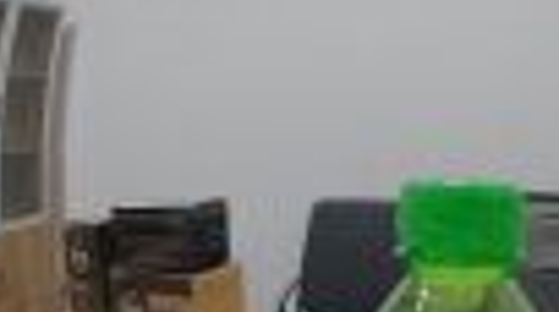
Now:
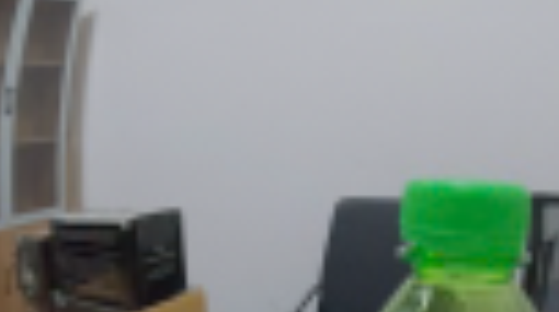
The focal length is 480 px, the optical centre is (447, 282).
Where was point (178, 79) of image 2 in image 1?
[159, 89]
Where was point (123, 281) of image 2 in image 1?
[187, 251]
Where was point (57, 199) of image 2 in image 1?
[41, 206]
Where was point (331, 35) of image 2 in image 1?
[305, 49]
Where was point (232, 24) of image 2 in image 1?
[212, 38]
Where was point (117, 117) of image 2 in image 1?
[100, 126]
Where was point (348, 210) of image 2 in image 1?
[325, 210]
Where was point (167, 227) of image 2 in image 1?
[215, 212]
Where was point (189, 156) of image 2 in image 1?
[170, 162]
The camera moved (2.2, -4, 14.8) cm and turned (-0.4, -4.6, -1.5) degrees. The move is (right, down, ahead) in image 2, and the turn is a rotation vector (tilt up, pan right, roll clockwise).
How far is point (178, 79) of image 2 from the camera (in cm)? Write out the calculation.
Same point in image 1: (159, 89)
Lens distortion: too large to triangulate
Depth by eye ≈ 161.8 cm
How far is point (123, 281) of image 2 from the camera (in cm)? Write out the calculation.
Same point in image 1: (187, 251)
Lens distortion: too large to triangulate
Depth by eye ≈ 30.9 cm
